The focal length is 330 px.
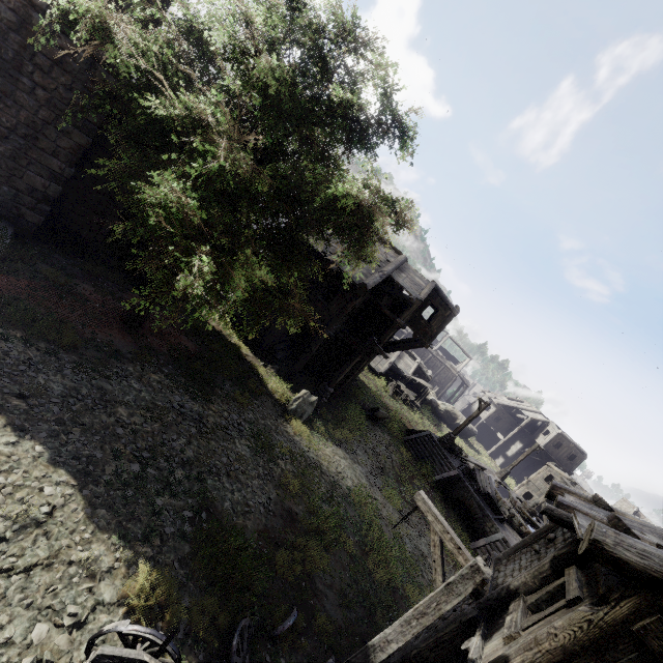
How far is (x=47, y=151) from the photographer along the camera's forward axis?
10.9 m

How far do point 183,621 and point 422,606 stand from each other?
4063 mm

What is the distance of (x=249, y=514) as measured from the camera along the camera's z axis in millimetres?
8836

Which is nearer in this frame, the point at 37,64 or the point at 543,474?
the point at 37,64

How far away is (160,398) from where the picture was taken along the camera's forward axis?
9.95 m

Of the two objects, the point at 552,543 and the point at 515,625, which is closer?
the point at 515,625

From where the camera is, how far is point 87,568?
5.35 metres

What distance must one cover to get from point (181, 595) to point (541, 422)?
5355 centimetres

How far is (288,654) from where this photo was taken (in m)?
6.64

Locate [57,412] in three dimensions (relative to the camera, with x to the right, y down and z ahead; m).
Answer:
(-5.93, 1.76, 7.17)

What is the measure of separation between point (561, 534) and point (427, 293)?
13.5m

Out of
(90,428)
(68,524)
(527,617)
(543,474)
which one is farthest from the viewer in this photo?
(543,474)

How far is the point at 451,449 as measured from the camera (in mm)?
26094

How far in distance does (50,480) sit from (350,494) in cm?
1010

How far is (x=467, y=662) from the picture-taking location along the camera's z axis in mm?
5613

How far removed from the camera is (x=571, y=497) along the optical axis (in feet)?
27.1

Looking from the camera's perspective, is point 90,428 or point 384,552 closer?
point 90,428

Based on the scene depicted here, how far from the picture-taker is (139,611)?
206 inches

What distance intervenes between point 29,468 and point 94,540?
5.72 ft

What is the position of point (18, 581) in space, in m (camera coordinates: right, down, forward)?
(-4.39, 3.51, 4.65)

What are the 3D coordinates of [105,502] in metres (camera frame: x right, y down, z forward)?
(-4.35, 3.30, 6.38)

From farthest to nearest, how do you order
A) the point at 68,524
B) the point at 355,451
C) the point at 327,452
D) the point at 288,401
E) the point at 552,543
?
the point at 355,451 > the point at 288,401 > the point at 327,452 > the point at 552,543 > the point at 68,524

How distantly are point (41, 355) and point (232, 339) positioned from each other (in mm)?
9880
